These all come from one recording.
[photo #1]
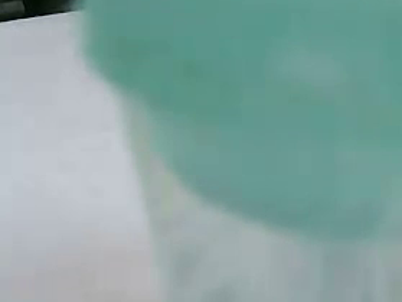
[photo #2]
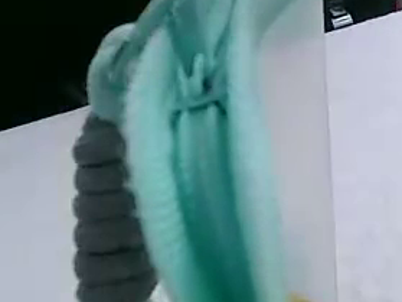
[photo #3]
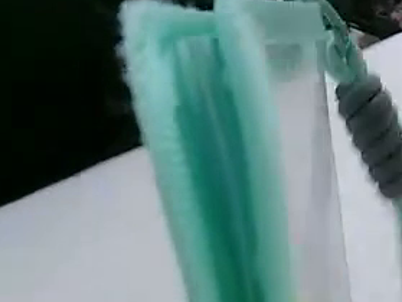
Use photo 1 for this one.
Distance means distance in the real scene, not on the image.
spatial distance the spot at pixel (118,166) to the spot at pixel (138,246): 0.057 m.
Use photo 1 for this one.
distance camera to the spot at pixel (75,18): 0.462 m.
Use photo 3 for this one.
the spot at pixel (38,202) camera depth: 0.509 m.
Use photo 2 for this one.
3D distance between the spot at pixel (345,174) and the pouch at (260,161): 0.301 m.
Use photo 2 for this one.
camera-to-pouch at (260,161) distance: 0.115 m.
